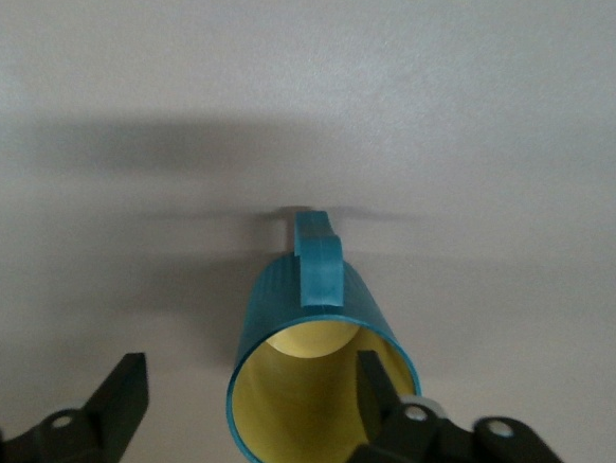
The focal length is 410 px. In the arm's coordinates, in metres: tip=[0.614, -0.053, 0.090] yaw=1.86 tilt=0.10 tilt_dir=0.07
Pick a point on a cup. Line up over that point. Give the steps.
Cup: pixel (299, 307)
Spot straight below the gripper: (254, 349)
Gap right in the image ≈ 0.019 m
Gap up in the image ≈ 0.017 m
Image right, in the arm's axes = (cos(yaw), sin(yaw)) = (cos(1.86), sin(1.86)) = (-0.285, 0.958)
Image up, in the arm's axes = (-sin(yaw), cos(yaw)) = (-0.958, -0.285)
Move = gap right × image right + gap up × image up = 0.019 × (-0.285, 0.958) + 0.017 × (-0.958, -0.285) = (-0.022, 0.013) m
New position = tip + move = (0.614, -0.053) + (-0.022, 0.013) = (0.592, -0.040) m
Length of the move = √((-0.022)² + 0.013²) = 0.026 m
Already lined up (within 0.02 m)? 0.026 ≥ 0.02, so no
